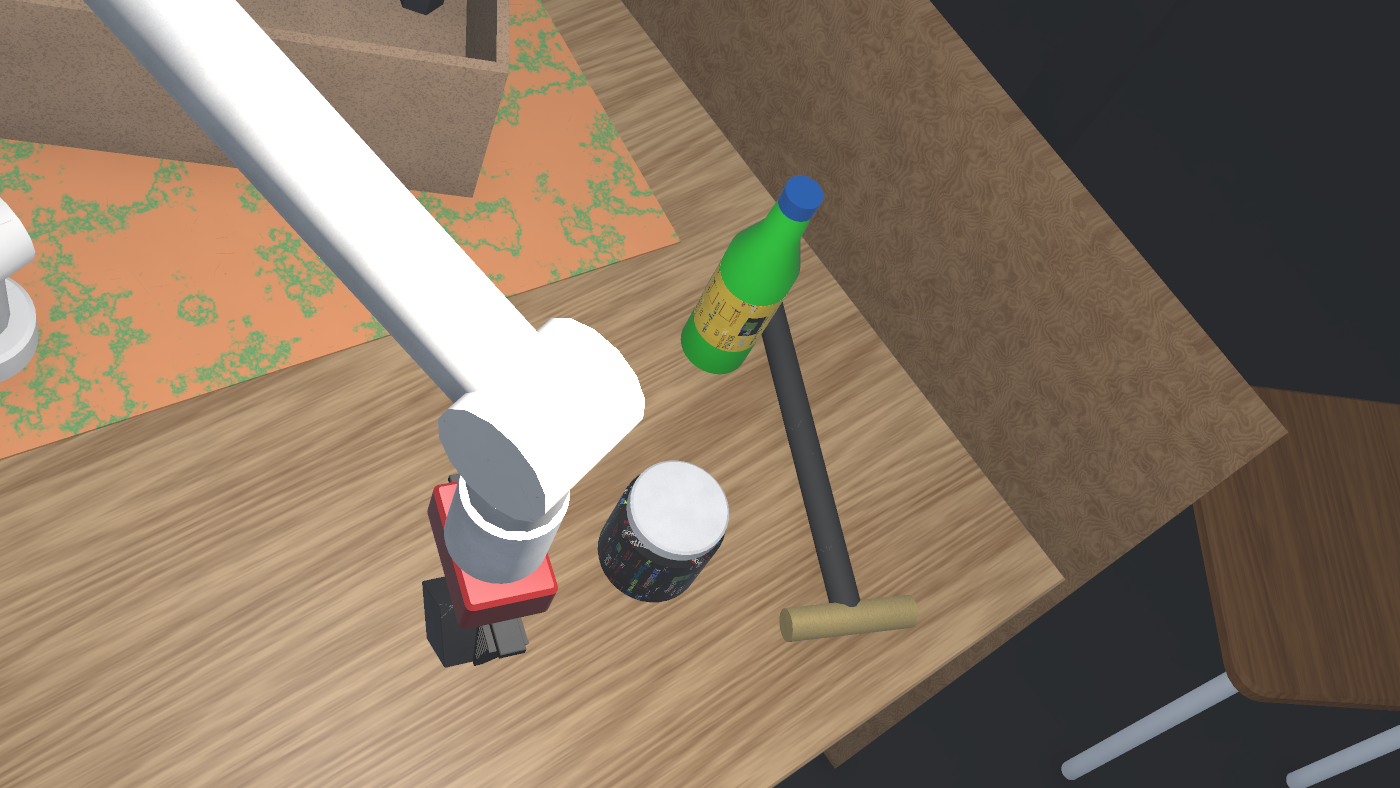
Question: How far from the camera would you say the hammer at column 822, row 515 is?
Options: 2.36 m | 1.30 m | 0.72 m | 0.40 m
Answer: 1.30 m

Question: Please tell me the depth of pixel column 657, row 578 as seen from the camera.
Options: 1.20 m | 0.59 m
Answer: 1.20 m

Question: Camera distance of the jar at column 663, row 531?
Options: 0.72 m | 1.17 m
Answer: 1.17 m

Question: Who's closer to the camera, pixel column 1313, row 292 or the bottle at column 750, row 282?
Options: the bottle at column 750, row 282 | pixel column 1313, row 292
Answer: the bottle at column 750, row 282

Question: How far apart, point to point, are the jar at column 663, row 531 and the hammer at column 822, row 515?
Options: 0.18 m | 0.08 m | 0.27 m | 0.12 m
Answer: 0.18 m

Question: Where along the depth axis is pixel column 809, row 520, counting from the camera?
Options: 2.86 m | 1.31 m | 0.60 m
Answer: 1.31 m

